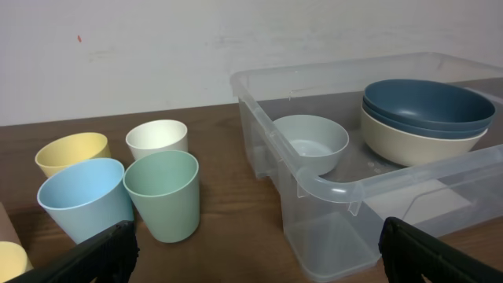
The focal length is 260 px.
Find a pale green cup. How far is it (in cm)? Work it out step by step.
Location: (161, 176)
Endpoints: (160, 152), (163, 241)
Span in the image = sqrt((163 - 160)**2 + (241 - 152)**2) = 89 px
True span ~ 10.1 cm
Distance from the camera = focal length * true span / span in the image = 260 * 10.1 / 89 = 29.5 cm
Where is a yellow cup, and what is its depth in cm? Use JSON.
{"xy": [81, 146], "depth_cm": 33.6}
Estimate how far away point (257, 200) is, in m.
0.345
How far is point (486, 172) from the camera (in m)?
0.204
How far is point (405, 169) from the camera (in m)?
0.178
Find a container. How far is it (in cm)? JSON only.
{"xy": [442, 195], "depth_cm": 21.8}
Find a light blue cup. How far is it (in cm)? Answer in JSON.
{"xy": [82, 209], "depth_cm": 23.1}
